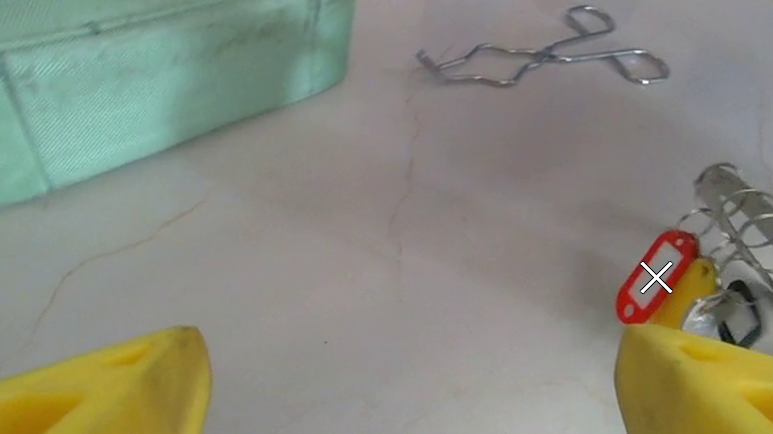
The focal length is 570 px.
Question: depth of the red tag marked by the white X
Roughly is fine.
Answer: 256 millimeters

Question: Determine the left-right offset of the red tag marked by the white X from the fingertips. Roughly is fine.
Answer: 112 millimeters right

